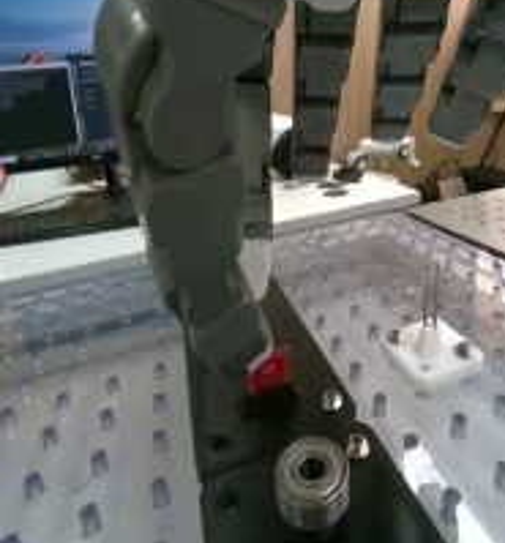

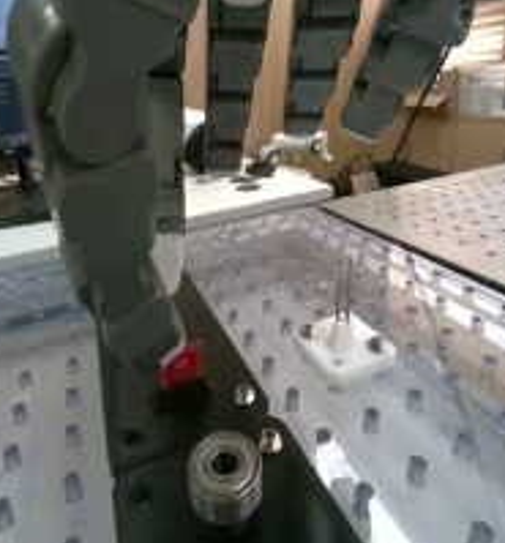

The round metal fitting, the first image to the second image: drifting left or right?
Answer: Left
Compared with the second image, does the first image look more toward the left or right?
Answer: Left
